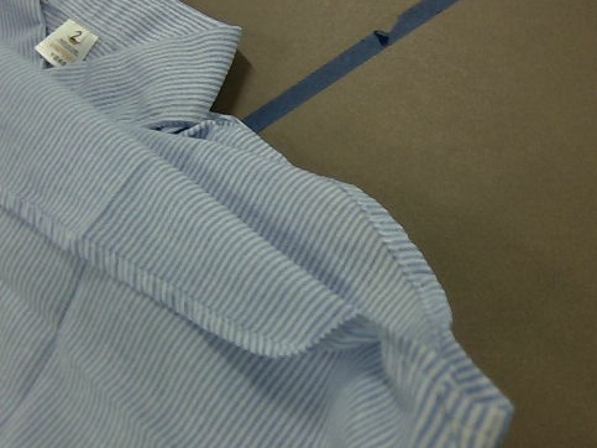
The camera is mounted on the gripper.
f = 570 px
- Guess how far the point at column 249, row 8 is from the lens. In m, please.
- approx. 0.254 m
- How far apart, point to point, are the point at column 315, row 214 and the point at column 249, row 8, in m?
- approx. 0.116 m
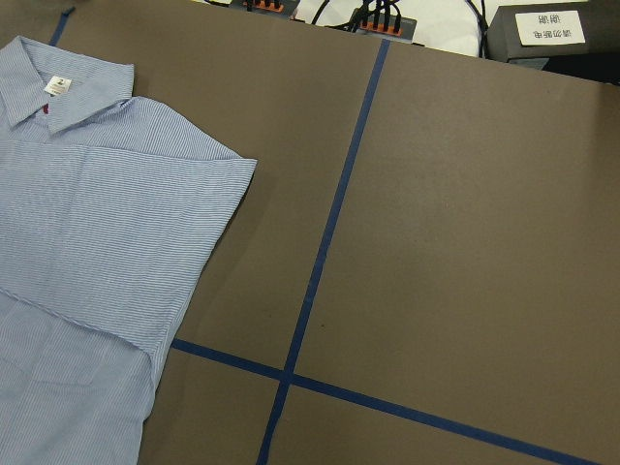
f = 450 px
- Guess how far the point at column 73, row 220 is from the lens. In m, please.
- approx. 0.487 m
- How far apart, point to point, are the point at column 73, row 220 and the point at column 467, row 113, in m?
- approx. 0.450 m
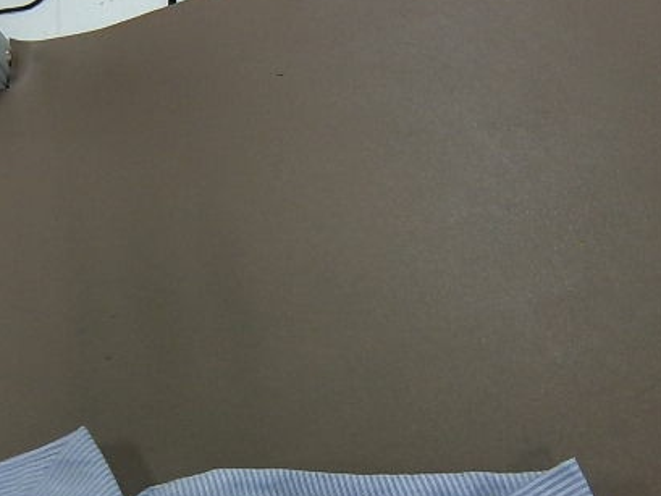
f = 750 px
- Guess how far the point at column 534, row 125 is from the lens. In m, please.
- approx. 0.361 m
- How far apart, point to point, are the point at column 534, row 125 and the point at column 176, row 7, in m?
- approx. 0.222 m
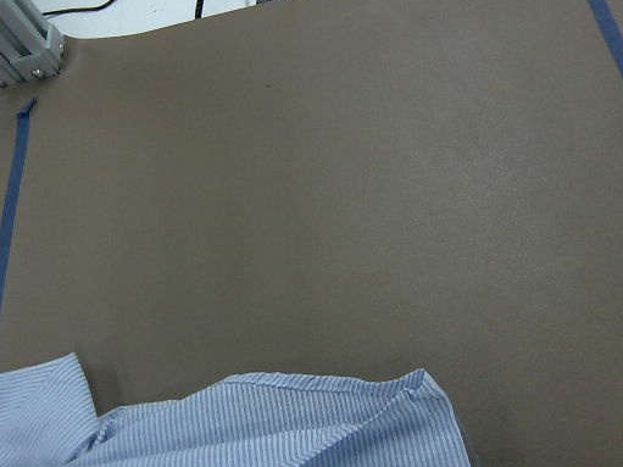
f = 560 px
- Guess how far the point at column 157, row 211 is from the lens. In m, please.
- approx. 0.351 m
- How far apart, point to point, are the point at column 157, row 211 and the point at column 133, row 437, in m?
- approx. 0.134 m
